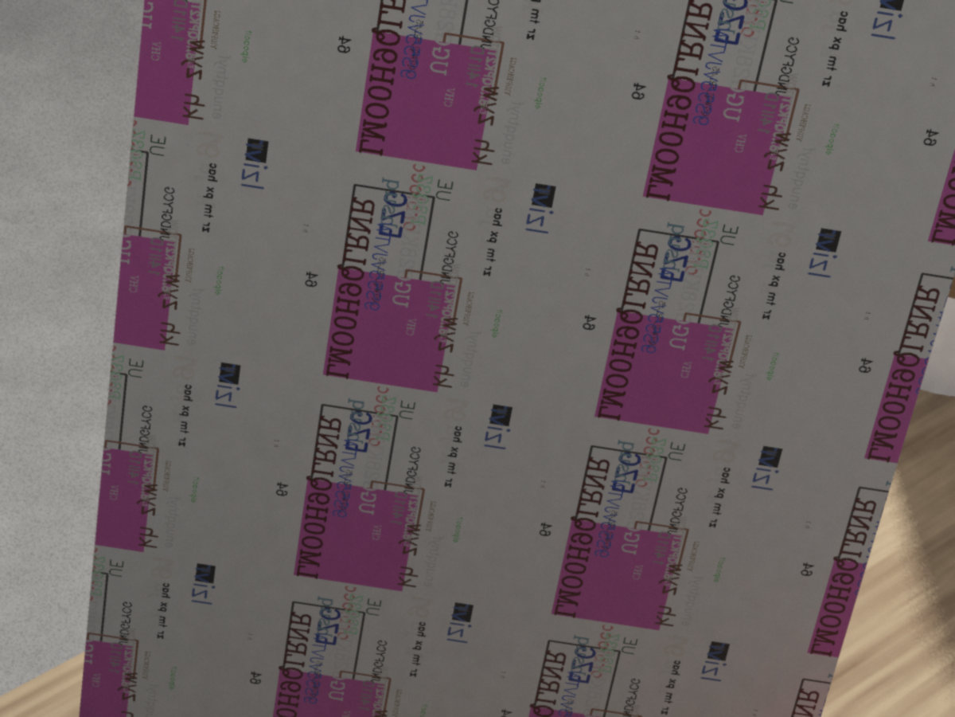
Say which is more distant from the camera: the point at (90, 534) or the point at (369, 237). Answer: The point at (90, 534)
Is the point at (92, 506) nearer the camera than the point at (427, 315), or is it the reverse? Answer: The point at (427, 315)
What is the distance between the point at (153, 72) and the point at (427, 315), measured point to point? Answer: 3.5 inches
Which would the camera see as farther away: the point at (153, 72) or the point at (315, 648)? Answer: The point at (315, 648)
